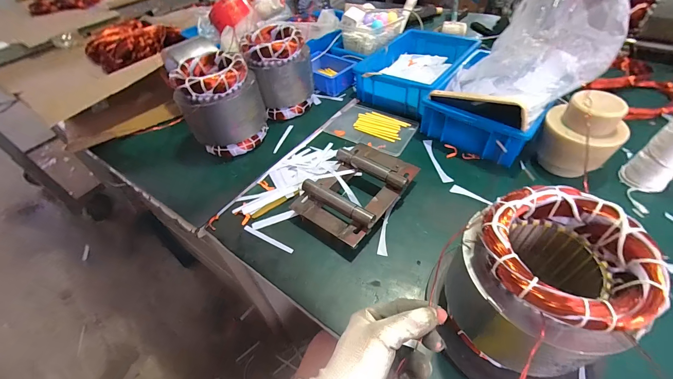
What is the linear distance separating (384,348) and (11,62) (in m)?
1.420

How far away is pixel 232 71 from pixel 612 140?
0.629m

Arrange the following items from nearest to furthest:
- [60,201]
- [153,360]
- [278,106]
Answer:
[278,106]
[153,360]
[60,201]

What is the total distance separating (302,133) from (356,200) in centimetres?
23.3

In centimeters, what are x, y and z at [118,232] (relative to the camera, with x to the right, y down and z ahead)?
(-108.3, 21.4, 147.0)

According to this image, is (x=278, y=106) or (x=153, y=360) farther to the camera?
(x=153, y=360)

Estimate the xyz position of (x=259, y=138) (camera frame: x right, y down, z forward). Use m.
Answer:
(-0.163, -0.107, 0.627)

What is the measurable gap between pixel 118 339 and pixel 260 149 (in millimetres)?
1207

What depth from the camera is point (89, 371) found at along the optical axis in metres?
1.207

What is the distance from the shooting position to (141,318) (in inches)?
49.90

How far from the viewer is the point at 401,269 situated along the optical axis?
43.2cm

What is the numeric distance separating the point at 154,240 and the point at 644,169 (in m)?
1.663

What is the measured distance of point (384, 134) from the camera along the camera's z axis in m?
0.626

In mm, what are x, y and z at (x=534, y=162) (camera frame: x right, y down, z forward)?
(366, -49, 547)

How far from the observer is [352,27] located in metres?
0.757

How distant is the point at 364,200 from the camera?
0.505 metres

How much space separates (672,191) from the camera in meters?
0.486

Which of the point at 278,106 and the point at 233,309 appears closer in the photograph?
the point at 278,106

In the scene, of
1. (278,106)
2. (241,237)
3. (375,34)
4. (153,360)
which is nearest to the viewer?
(241,237)

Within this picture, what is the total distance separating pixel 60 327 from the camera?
1300 millimetres

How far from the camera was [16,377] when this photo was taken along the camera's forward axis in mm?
1244

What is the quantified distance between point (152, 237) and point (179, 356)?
22.35 inches

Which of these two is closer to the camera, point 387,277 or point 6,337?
point 387,277
